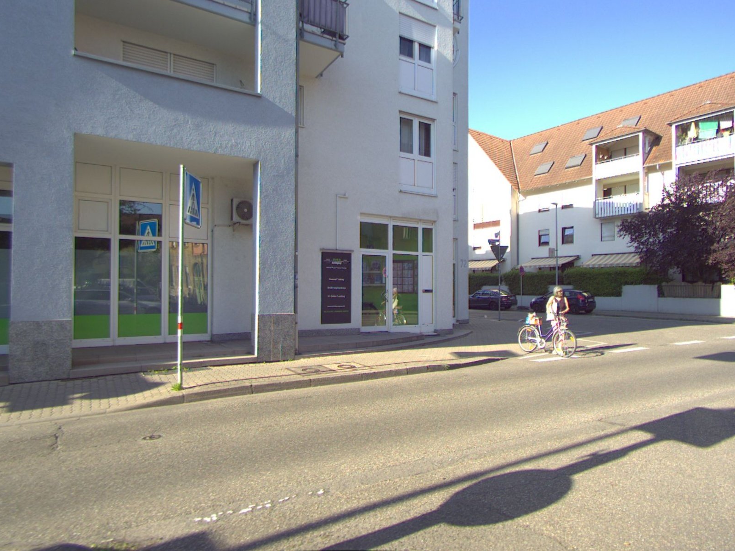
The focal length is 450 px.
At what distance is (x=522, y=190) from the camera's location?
3921 cm

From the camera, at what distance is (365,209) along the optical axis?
1248 cm

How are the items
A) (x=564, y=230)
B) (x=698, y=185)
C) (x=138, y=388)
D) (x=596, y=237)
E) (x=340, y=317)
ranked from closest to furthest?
1. (x=138, y=388)
2. (x=340, y=317)
3. (x=698, y=185)
4. (x=596, y=237)
5. (x=564, y=230)

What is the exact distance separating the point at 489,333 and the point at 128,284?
12303 millimetres

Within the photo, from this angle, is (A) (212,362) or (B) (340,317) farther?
(B) (340,317)

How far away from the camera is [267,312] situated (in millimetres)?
9037

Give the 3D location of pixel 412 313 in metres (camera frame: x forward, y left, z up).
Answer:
(14.25, -1.39, -1.14)

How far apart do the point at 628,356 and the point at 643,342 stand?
2.96 metres

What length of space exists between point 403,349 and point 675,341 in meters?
8.93

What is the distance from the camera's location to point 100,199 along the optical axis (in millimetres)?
9129

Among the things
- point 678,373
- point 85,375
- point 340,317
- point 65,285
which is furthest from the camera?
point 340,317

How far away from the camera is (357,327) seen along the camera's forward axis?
1224 cm

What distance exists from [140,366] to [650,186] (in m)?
33.5

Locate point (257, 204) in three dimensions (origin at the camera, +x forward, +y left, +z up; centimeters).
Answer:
(899, 223, 136)

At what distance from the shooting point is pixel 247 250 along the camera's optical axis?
1063 centimetres

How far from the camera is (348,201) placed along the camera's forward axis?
12.2 m

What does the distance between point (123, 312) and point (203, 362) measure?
1.95m

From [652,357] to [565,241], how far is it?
2664 centimetres

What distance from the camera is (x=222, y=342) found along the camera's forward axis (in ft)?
33.6

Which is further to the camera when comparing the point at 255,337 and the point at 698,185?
the point at 698,185

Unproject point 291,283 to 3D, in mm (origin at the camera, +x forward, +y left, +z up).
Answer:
(9353, 1593, -173)

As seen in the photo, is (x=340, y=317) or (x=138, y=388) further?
(x=340, y=317)

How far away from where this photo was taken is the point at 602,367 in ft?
33.7
